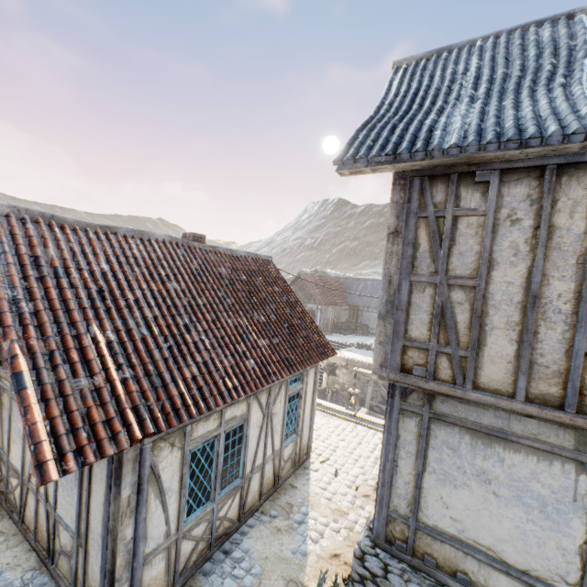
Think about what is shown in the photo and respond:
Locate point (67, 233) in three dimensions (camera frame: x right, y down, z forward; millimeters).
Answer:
(-4080, -1084, 5297)

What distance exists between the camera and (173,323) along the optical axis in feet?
18.7

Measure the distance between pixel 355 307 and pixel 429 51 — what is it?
28.6 meters

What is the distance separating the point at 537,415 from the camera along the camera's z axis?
11.0 feet

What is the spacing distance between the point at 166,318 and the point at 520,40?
773 cm

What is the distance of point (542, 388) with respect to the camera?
3381 mm

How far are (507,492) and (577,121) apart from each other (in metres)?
4.56

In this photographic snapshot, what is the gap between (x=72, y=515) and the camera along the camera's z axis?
4625 millimetres

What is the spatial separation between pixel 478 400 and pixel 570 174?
2.79 m

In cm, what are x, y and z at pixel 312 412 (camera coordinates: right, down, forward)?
(56, 351, 867)

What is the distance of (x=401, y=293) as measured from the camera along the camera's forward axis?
414 cm

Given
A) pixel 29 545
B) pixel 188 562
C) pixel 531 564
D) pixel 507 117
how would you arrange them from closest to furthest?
pixel 507 117 < pixel 531 564 < pixel 188 562 < pixel 29 545

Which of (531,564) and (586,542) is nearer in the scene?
(586,542)

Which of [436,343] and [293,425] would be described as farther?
[293,425]

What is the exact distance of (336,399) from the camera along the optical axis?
1970cm

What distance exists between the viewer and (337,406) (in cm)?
1232

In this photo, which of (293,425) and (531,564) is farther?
(293,425)

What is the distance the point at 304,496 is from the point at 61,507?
16.3 feet

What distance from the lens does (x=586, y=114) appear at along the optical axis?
302 cm

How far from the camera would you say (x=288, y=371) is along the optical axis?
721cm

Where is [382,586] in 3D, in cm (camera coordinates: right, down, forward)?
(141, 467, 468)

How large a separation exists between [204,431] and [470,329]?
444 cm

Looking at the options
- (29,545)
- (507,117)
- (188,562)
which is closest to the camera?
(507,117)
